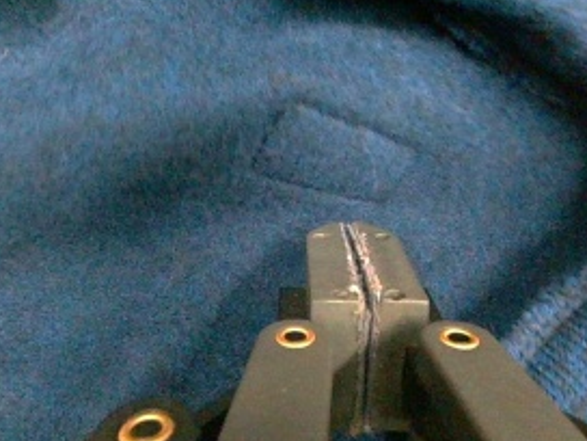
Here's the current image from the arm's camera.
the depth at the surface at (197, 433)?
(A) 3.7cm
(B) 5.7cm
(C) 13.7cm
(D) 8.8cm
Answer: (B) 5.7cm
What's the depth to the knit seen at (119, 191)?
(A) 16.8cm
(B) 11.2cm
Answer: (B) 11.2cm
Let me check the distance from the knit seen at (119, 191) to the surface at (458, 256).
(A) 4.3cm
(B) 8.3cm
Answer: (B) 8.3cm
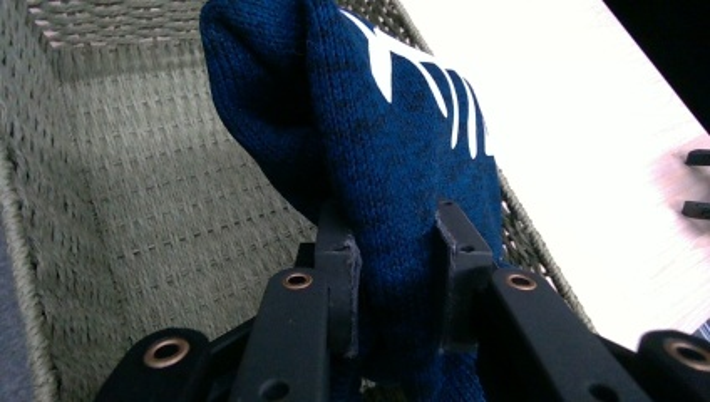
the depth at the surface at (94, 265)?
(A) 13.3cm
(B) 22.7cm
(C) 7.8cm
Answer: (B) 22.7cm
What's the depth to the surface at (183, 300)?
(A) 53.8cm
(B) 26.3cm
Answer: (B) 26.3cm
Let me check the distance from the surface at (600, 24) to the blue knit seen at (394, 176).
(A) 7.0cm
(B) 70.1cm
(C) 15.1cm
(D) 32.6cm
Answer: (B) 70.1cm
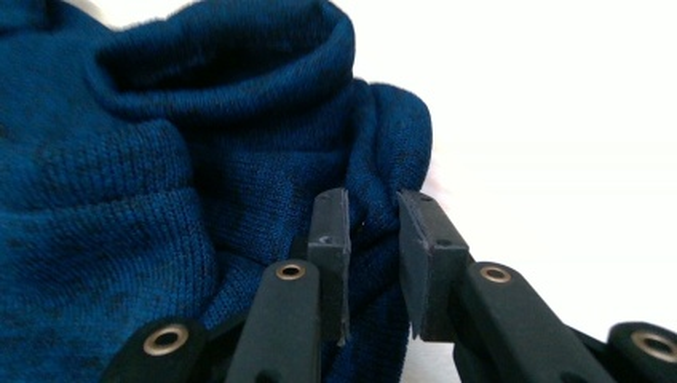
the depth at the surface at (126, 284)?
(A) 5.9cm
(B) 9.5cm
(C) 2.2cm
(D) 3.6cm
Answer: (B) 9.5cm
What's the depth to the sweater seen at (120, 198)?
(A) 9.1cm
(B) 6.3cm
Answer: (A) 9.1cm
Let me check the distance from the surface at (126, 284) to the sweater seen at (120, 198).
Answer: 2.4cm.
